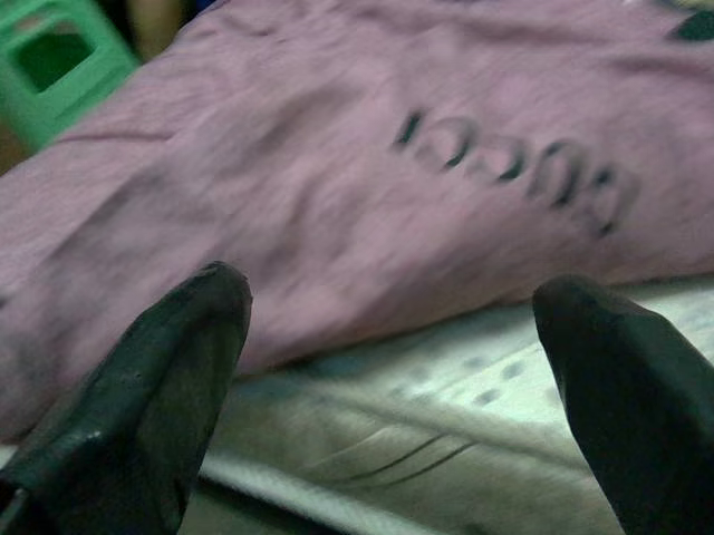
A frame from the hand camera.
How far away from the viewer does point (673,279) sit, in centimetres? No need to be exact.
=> Approx. 19 centimetres.
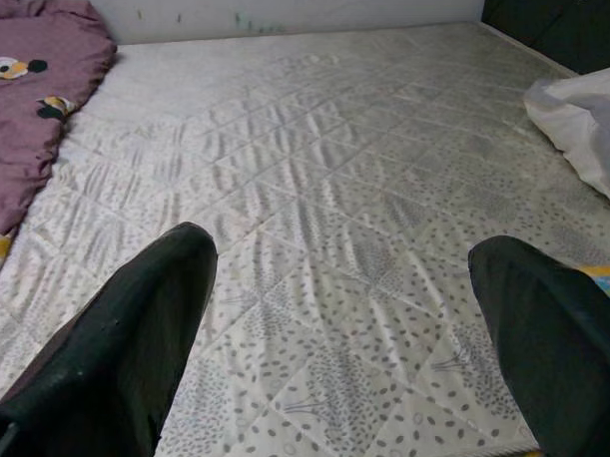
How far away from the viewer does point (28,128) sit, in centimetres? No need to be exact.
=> Approx. 82 centimetres.
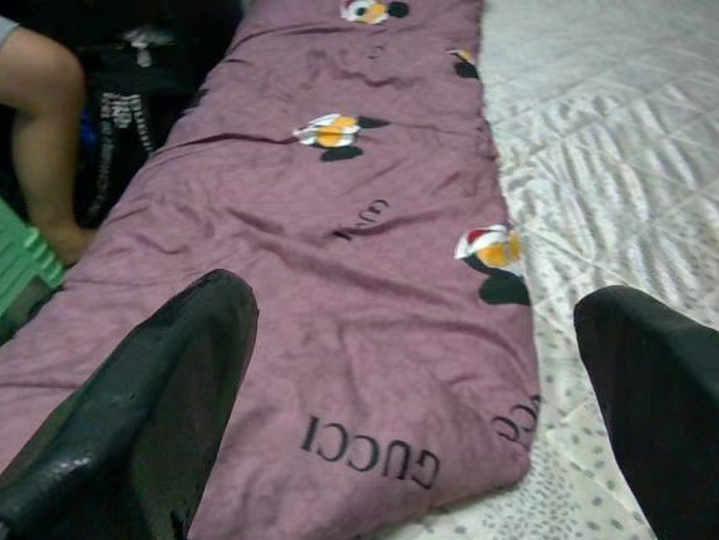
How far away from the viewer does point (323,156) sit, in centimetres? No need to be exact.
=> Approx. 70 centimetres.
